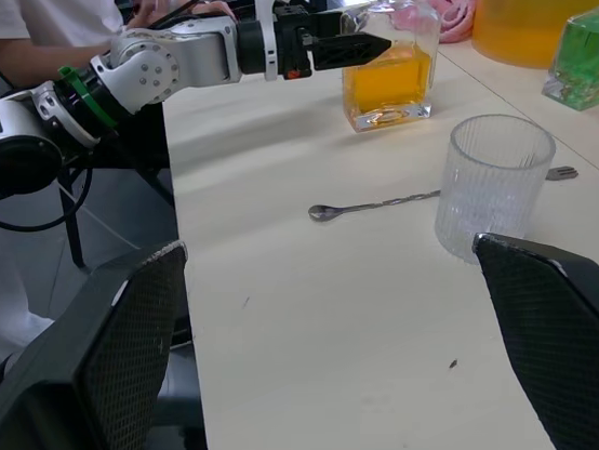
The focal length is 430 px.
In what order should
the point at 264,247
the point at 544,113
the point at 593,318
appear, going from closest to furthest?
1. the point at 593,318
2. the point at 264,247
3. the point at 544,113

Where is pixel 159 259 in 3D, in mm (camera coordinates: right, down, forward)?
(-29, 7, 88)

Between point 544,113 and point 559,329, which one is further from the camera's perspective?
point 544,113

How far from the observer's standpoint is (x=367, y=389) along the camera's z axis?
0.27 m

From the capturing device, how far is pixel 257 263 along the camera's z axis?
0.35 m

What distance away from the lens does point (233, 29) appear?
378 millimetres

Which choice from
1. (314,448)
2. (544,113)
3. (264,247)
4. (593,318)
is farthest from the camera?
(544,113)

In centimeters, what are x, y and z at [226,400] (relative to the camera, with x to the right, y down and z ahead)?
(-4.7, 11.3, 27.4)

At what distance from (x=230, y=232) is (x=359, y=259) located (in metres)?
0.12

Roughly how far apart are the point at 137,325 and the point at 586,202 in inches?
16.18

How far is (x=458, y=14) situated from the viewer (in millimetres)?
598

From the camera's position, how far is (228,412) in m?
0.27

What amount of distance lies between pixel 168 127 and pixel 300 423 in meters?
0.39

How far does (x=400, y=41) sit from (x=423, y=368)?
0.32 metres

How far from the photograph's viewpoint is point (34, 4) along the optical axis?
2.611 feet

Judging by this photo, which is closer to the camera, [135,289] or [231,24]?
[135,289]

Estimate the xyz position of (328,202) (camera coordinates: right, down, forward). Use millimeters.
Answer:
(26, -21, 399)

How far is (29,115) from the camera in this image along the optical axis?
1.192 ft

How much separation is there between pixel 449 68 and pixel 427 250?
12.91 inches

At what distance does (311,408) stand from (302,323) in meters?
0.06

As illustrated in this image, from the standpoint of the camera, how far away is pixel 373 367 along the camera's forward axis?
0.28 meters

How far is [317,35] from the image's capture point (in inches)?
16.00

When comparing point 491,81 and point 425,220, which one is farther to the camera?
point 491,81
